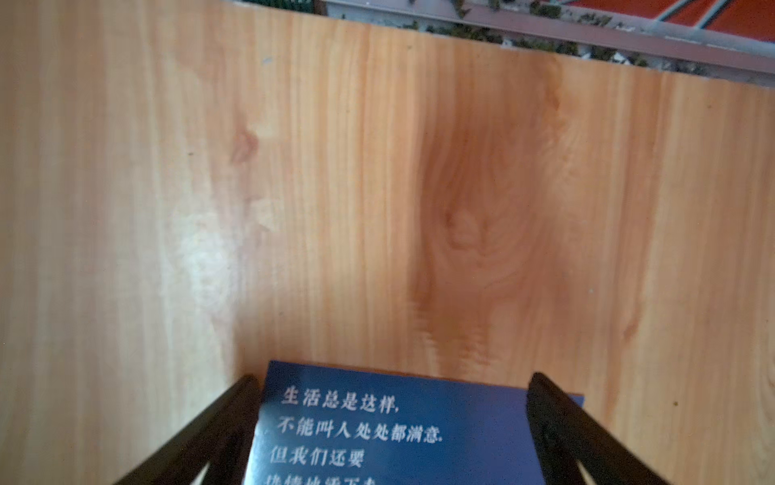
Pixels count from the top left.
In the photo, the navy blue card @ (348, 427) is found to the left of the gripper.
